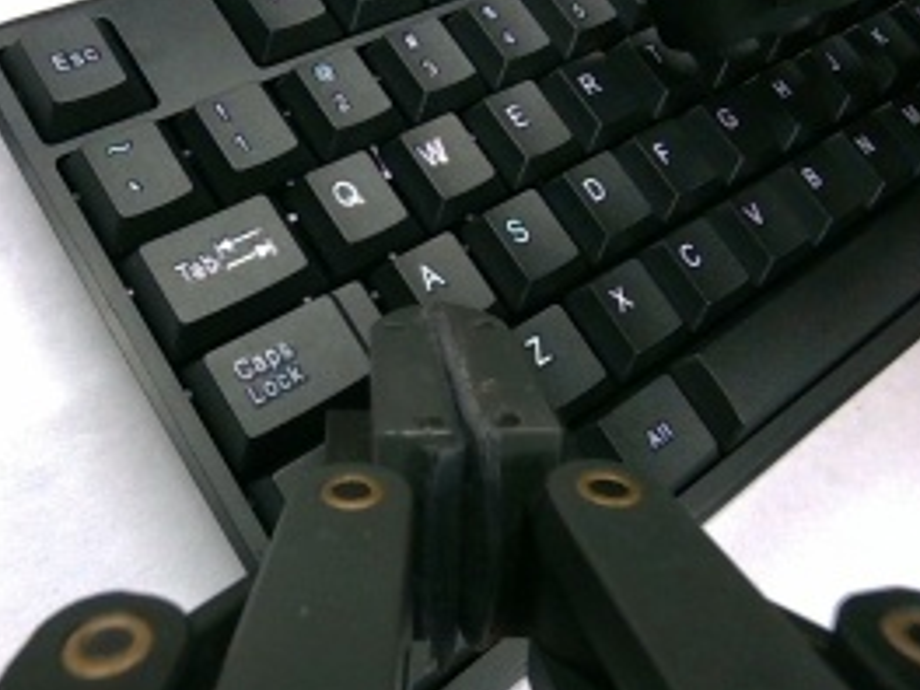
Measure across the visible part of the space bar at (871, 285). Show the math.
Physical span ≈ 1.6 cm
Opposite edges: (841, 245), (891, 312)
Apparent span = √((891 − 841)² + (312 − 245)²) = 84 px
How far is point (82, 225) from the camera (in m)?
0.113
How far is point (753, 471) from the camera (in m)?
0.127
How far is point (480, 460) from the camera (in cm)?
7.1
